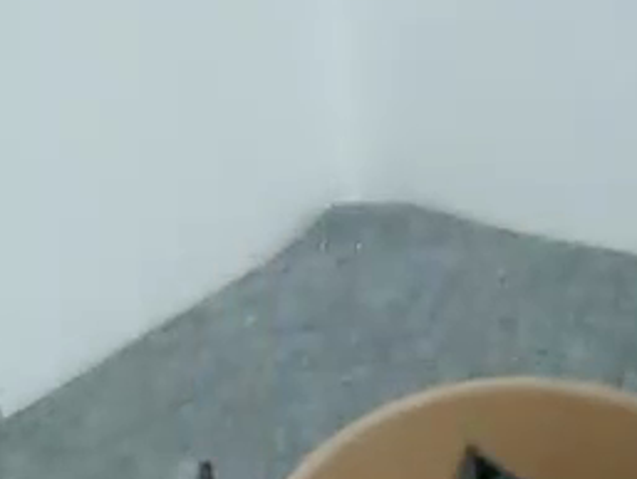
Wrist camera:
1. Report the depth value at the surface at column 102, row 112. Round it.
0.60 m
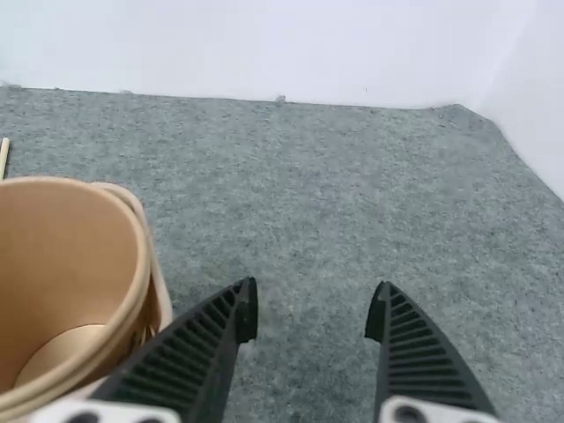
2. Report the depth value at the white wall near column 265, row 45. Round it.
0.48 m
